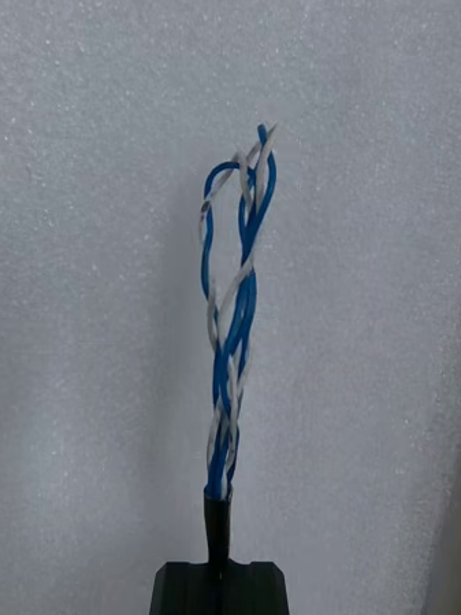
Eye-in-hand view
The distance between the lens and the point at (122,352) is 0.11 m.
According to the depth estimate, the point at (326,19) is 0.10 m from the camera.
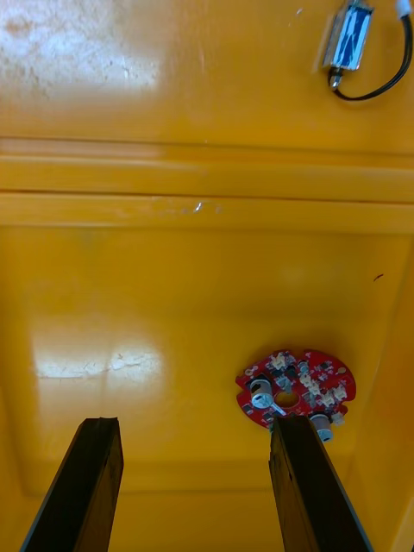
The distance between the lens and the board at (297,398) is 0.27 m.
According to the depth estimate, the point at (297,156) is 0.20 m from the camera.
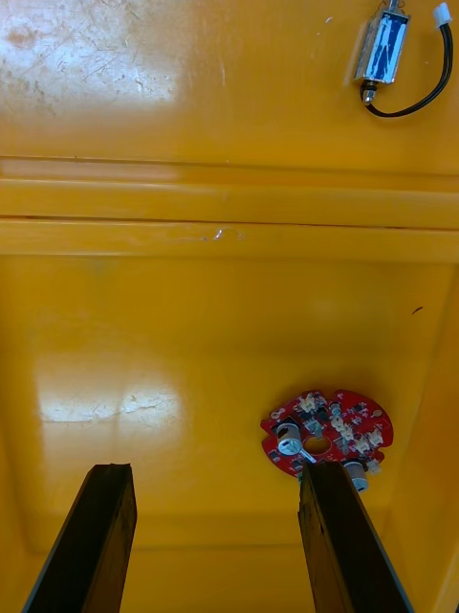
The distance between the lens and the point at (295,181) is 0.17 m.
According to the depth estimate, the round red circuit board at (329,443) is 0.27 m from the camera.
